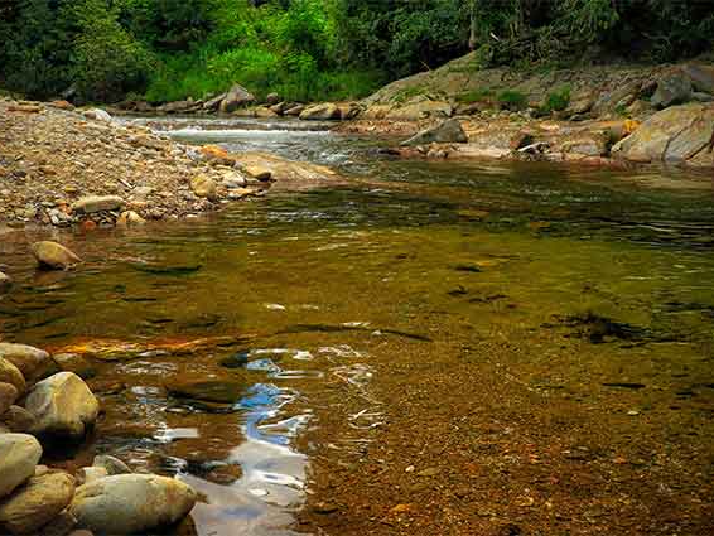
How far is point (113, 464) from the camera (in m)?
2.627
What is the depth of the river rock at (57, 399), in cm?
294.3
